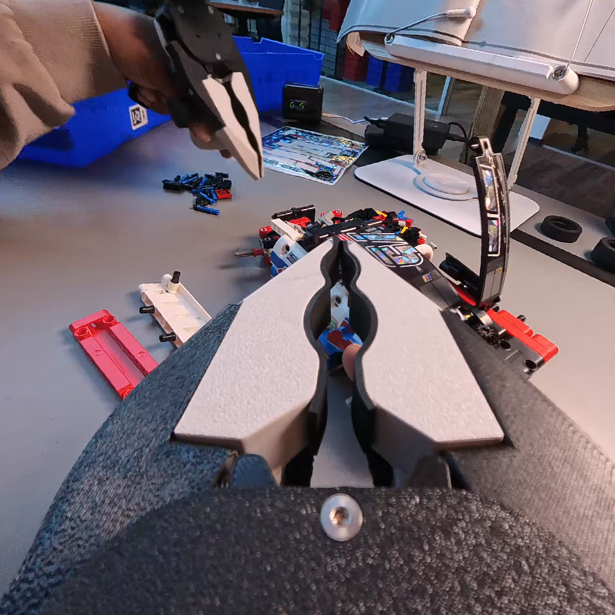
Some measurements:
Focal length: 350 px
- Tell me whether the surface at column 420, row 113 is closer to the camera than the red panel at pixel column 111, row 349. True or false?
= False.
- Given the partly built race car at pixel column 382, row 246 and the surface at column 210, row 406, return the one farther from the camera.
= partly built race car at pixel column 382, row 246
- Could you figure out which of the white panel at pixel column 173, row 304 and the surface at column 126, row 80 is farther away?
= surface at column 126, row 80
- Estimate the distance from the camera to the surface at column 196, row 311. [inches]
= 10.4
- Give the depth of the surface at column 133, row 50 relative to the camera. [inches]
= 11.9
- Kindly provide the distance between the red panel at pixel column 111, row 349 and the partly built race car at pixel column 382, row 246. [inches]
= 7.2
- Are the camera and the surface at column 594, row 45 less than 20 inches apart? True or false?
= True.
